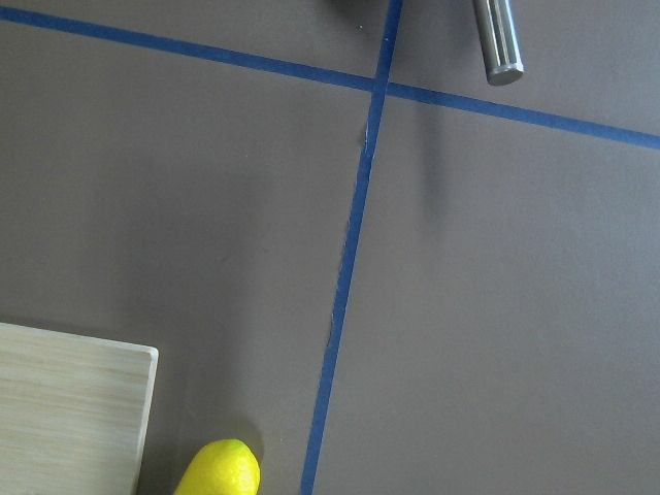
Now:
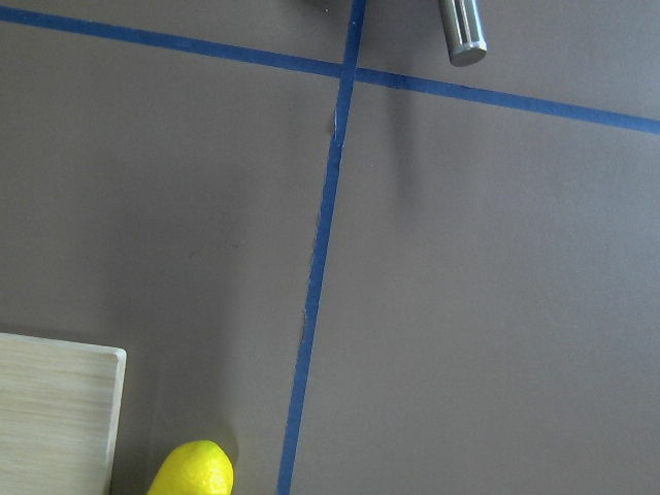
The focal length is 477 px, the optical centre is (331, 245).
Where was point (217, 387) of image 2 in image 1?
[244, 387]
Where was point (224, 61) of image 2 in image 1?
[261, 73]
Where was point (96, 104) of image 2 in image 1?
[137, 111]
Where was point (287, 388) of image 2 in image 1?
[312, 390]
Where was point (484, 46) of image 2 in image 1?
[521, 68]
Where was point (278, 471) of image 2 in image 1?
[302, 472]
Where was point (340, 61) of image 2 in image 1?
[373, 75]
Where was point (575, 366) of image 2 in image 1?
[593, 377]
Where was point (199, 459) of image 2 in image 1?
[228, 457]
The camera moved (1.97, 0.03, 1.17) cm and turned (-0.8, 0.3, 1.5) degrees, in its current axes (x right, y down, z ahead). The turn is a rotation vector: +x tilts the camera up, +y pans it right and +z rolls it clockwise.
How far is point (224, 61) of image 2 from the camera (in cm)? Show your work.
In image 1: (261, 73)
Lens distortion: small
Corrected for the turn = (261, 73) rotated by (0.8, -0.3, -1.5) degrees = (253, 67)
Disparity in x = 253 - 224 = 29 px
Pixels from centre = 253 - 331 = -78 px
Depth = (focal length * move right - pixels from centre * move ahead) / disparity = (477 * 1.97 - (-78) * 1.17) / 29 = (939.69 - (-91.26)) / 29 = 1030.95 / 29 = 35.6 cm
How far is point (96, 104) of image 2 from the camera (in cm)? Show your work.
In image 1: (137, 111)
Lens distortion: small
Corrected for the turn = (137, 111) rotated by (0.8, -0.3, -1.5) degrees = (130, 109)
Disparity in x = 130 - 96 = 34 px
Pixels from centre = 130 - 331 = -201 px
Depth = (focal length * move right - pixels from centre * move ahead) / disparity = (477 * 1.97 - (-201) * 1.17) / 34 = (939.69 - (-235.17)) / 34 = 1174.86 / 34 = 34.6 cm
